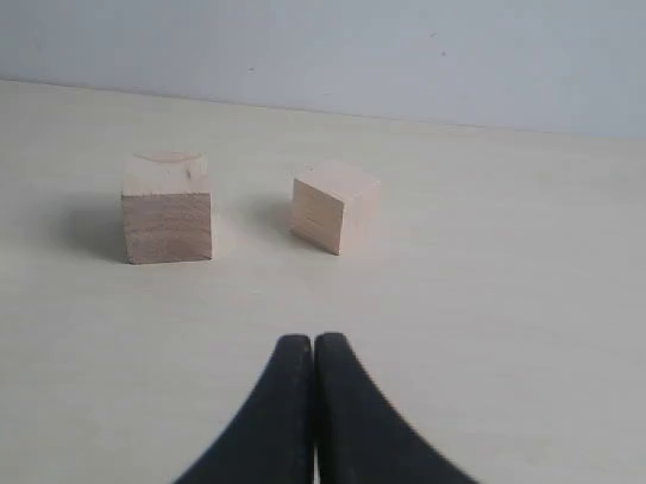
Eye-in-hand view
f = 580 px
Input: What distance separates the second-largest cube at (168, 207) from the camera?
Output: Close to 40.1 centimeters.
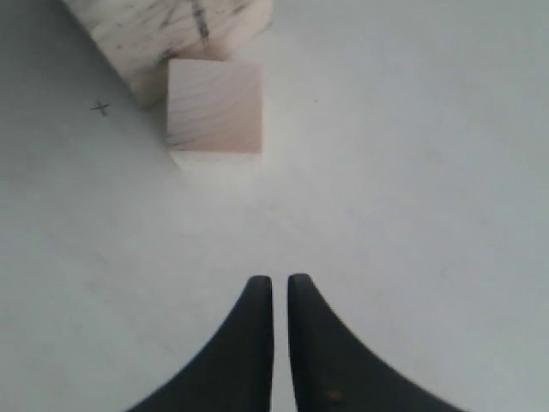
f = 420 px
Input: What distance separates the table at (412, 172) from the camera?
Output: Close to 21.5 centimeters.
